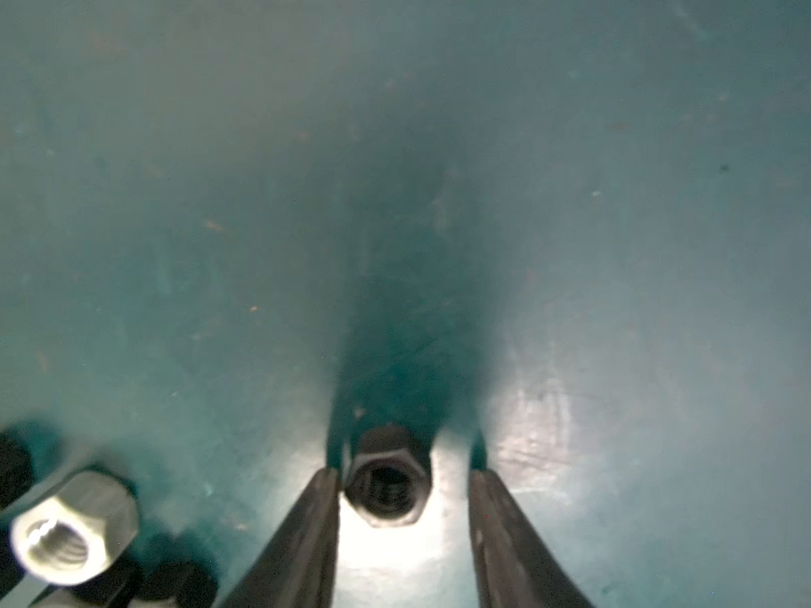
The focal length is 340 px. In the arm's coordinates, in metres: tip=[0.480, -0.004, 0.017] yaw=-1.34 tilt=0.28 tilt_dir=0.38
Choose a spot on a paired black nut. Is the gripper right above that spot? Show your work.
Paired black nut: at (178, 585)
Where the gripper would land: (392, 493)
Offset right in the picture ~ -0.060 m
Offset up in the picture ~ -0.026 m
Picture right, in the arm's axes = (cos(yaw), sin(yaw)) = (cos(-1.34), sin(-1.34)) = (0.229, -0.973)
Picture up, in the arm's axes = (-sin(yaw), cos(yaw)) = (0.973, 0.229)
Move = offset right * picture right + offset up * picture up = -0.060 * (0.229, -0.973) + (-0.026) * (0.973, 0.229) = (-0.039, 0.052) m
New position = tip + move = (0.480, -0.004) + (-0.039, 0.052) = (0.441, 0.048) m
Length of the move = sqrt((-0.039)**2 + 0.052**2) = 0.065 m
Lined up (within 0.02 m)? 0.065 >= 0.02, so no
